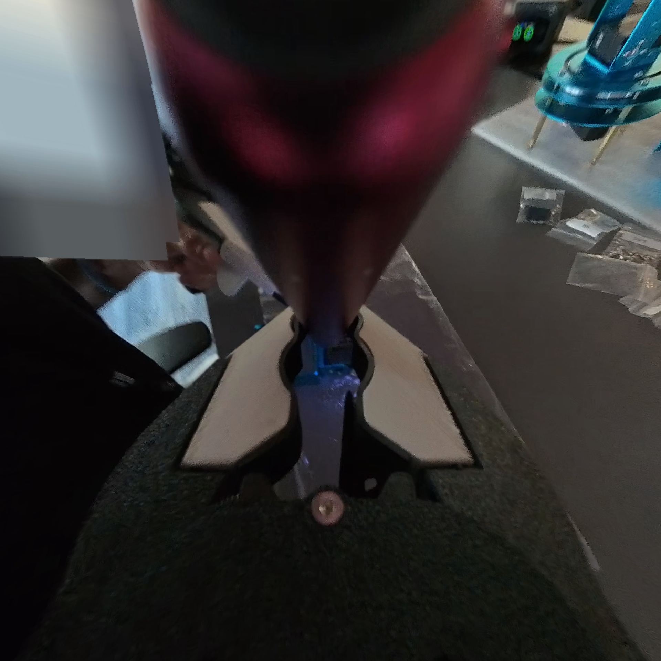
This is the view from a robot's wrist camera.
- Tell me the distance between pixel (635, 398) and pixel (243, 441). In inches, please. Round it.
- About 11 in
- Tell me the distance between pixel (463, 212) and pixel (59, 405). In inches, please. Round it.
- About 17 in
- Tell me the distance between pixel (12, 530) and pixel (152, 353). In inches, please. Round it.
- About 13 in
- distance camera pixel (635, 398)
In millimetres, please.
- About 206 mm
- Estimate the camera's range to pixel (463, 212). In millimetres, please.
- About 326 mm
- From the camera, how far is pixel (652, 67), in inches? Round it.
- About 10 in
